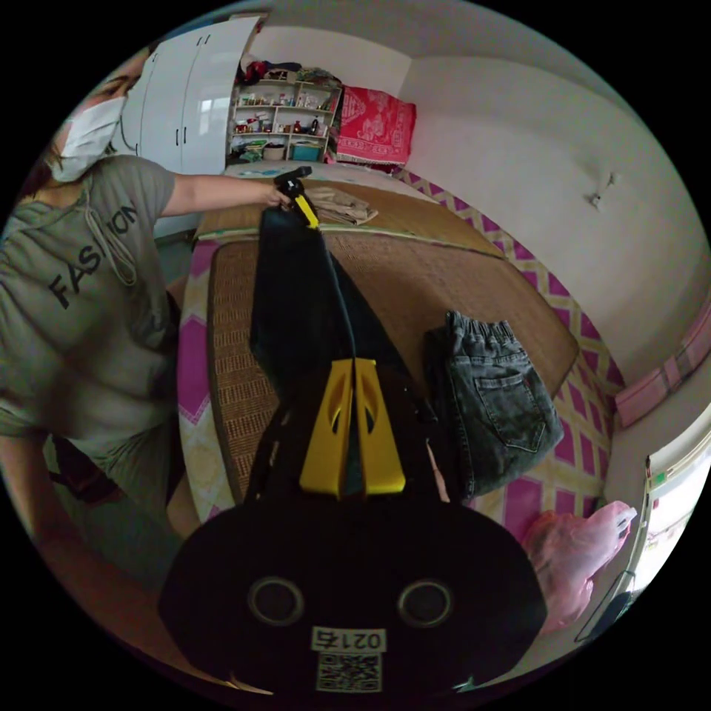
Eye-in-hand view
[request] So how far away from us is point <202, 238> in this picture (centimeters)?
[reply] 66.1 centimeters
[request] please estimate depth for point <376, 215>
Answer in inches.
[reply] 43.6 inches
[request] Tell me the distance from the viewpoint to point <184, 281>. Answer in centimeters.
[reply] 77.2 centimeters
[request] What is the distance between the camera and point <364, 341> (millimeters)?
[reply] 555 millimeters
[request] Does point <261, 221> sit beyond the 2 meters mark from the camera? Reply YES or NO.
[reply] NO
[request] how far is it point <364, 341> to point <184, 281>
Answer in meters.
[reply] 0.933 meters
